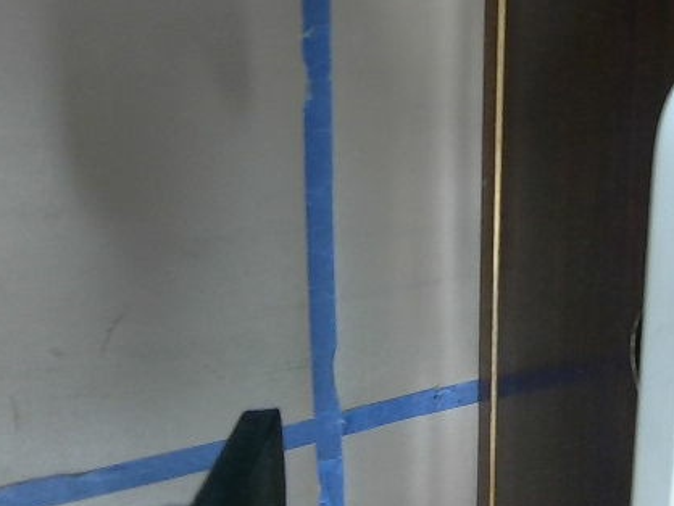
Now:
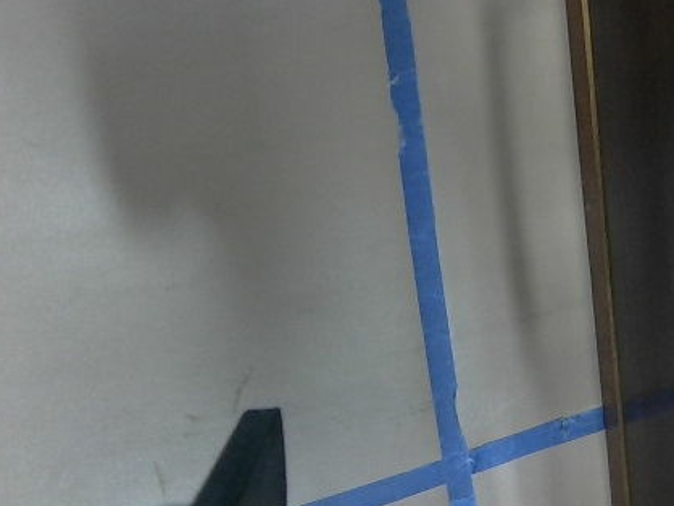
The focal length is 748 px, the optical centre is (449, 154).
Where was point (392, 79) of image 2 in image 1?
[305, 32]
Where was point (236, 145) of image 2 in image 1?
[135, 77]
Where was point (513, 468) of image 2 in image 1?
[384, 433]
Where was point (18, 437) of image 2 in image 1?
out of view
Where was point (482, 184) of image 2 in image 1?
[384, 148]
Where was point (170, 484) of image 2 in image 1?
[25, 419]
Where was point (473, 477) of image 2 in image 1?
[343, 439]
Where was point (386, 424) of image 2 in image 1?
[261, 378]
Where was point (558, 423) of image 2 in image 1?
[433, 392]
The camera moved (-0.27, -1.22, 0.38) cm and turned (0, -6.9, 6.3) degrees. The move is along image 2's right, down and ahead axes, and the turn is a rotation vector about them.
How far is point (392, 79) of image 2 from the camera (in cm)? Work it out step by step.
In image 1: (305, 32)
Lens distortion: small
With the camera's turn undone = (305, 32) rotated by (0, 6.9, -6.3) degrees = (384, 45)
Shift in y = 45 - 79 = -34 px
Pixels from centre = 45 - 154 = -109 px
Depth = (focal length · move down - pixels from centre · move ahead) / shift = (748 · (-1.22) - (-109) · 0.38) / (-34) = (-912.56 - (-41.42)) / (-34) = -871.14 / (-34) = 25.6 cm
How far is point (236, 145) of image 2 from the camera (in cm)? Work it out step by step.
In image 1: (135, 77)
Lens distortion: small
With the camera's turn undone = (135, 77) rotated by (0, 6.9, -6.3) degrees = (230, 109)
Shift in y = 109 - 145 = -36 px
Pixels from centre = 109 - 154 = -45 px
Depth = (focal length · move down - pixels from centre · move ahead) / shift = (748 · (-1.22) - (-45) · 0.38) / (-36) = (-912.56 - (-17.1)) / (-36) = -895.46 / (-36) = 24.9 cm
